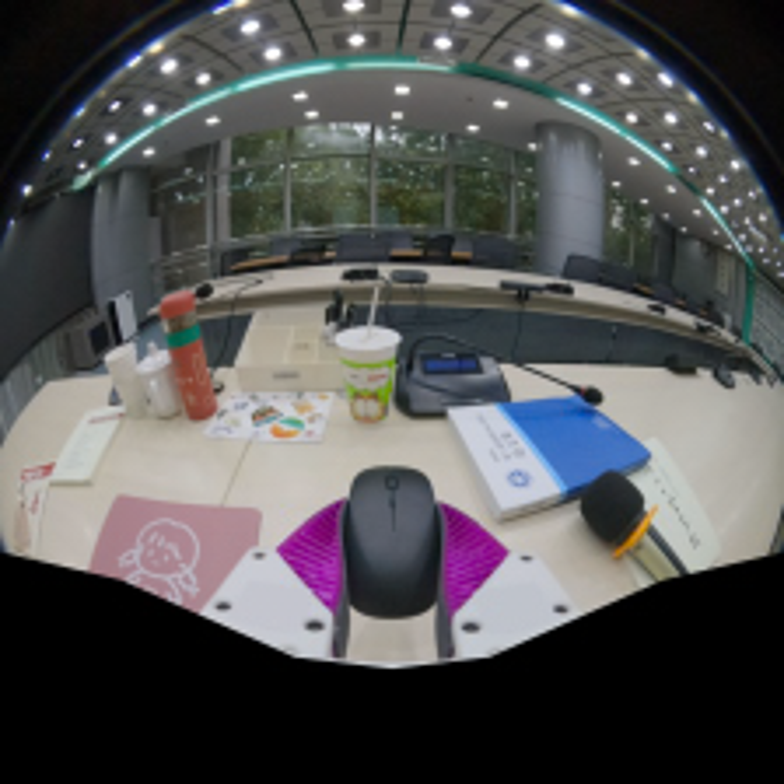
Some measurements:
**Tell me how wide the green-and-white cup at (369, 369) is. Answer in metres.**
Around 0.074 m, I'd say.

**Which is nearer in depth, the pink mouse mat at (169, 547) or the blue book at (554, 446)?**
Should be the pink mouse mat.

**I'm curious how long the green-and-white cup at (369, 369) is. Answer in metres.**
I'd guess 0.129 m.

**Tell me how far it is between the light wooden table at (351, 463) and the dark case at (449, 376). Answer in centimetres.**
Estimated: 23.5 cm.

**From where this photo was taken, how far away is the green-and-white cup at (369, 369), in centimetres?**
That's 41.4 cm.

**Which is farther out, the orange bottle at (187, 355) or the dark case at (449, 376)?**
The dark case.

